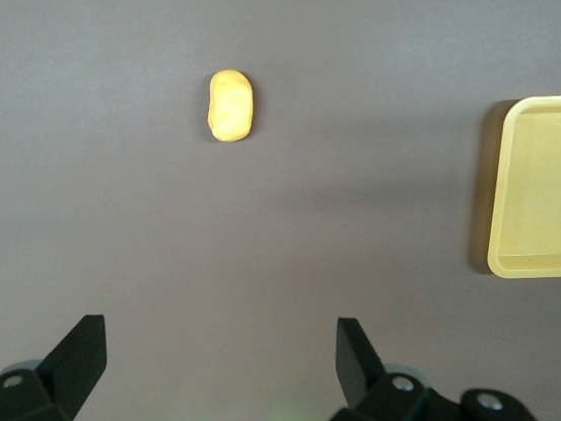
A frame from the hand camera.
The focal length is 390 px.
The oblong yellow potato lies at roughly 488 mm from the camera.
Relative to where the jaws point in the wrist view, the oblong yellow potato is 161 mm up.
